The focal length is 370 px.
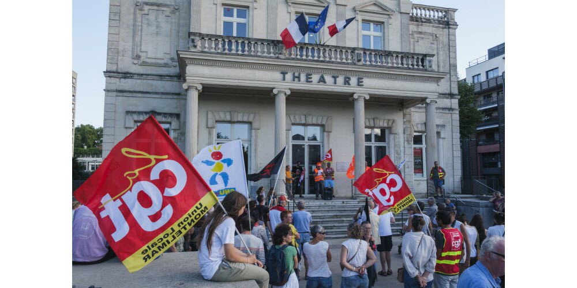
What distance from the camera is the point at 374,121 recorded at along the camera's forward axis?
18.1m

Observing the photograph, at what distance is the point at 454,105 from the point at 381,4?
21.9ft

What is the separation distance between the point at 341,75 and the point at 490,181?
13.1m

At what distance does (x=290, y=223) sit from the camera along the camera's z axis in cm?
679

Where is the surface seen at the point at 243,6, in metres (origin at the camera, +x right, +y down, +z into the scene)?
(-2.09, -6.35, 17.16)

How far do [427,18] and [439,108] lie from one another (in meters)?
4.83

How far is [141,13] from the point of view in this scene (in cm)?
1664

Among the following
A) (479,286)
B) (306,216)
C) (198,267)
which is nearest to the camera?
(479,286)

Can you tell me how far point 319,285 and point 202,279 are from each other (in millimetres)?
1670

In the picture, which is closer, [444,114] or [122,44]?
[122,44]

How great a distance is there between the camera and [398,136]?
18484mm

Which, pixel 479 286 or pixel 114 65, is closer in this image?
pixel 479 286

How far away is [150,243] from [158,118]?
43.9 feet

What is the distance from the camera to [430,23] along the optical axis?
19.8m

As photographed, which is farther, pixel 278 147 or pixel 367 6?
pixel 367 6

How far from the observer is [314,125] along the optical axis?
58.1ft

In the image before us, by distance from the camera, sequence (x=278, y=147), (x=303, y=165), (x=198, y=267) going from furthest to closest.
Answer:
(x=303, y=165), (x=278, y=147), (x=198, y=267)

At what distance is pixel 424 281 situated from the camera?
16.2 ft

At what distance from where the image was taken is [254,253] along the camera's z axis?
5062mm

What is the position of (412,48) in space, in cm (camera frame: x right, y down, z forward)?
(652, -501, 1950)

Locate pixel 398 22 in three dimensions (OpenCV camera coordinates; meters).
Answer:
(5.57, -6.12, 18.73)

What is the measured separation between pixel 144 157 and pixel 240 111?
1277cm

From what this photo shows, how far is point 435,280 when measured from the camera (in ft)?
16.9
